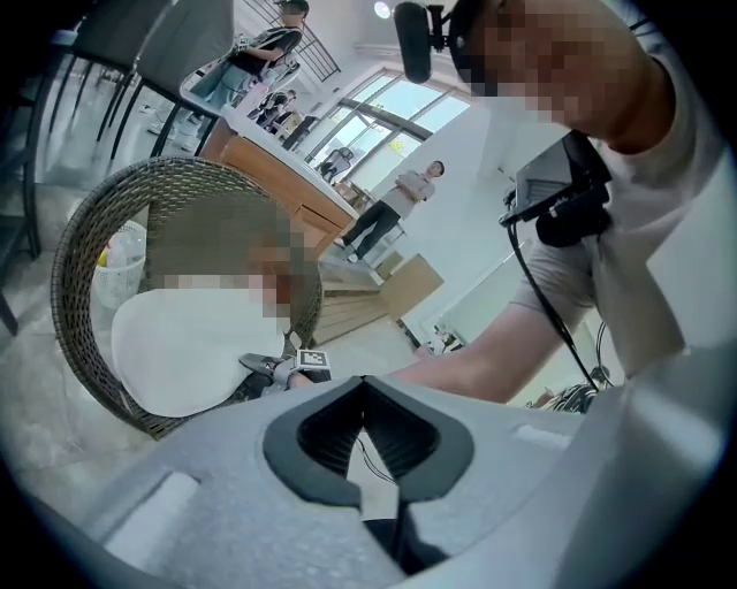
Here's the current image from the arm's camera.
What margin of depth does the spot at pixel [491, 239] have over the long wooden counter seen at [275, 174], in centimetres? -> That's about 195 centimetres.
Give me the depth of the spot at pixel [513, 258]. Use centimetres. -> Roughly 232 centimetres from the viewpoint.
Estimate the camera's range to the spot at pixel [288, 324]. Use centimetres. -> Its depth is about 50 centimetres.
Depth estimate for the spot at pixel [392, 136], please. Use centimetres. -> 330 centimetres from the camera.
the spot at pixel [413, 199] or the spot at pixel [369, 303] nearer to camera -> Closer: the spot at pixel [413, 199]
